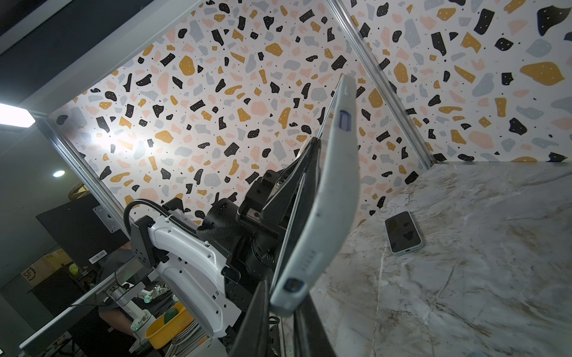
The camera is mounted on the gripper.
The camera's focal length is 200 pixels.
**Answer this for the image: the spot at (465, 117) closer to the camera than the pale grey rubbery case at (325, 201)? Reply YES or NO.**
NO

**If I'm looking through this camera, how far away is the spot at (235, 24)? Use a full sentence.**
The depth of the spot at (235, 24) is 0.74 metres.

**What's the depth of the spot at (355, 46) in this frame? Use a full sentence.**
The photo places the spot at (355, 46) at a depth of 0.74 metres.

**How far is the spot at (474, 119) from me, looking through this camera? Use a full sentence.**
Measured from the camera, the spot at (474, 119) is 0.56 metres away.

**How far into the scene is the spot at (100, 193), counting from the camera? Use a full sentence.**
The estimated depth of the spot at (100, 193) from the camera is 0.69 metres.

